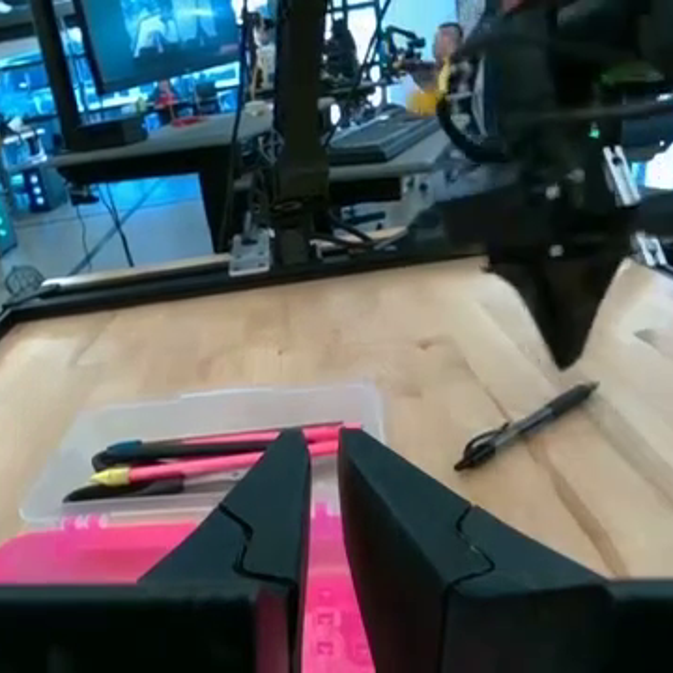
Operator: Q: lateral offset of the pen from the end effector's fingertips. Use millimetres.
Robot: right 166mm
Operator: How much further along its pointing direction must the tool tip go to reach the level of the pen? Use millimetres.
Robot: 260mm
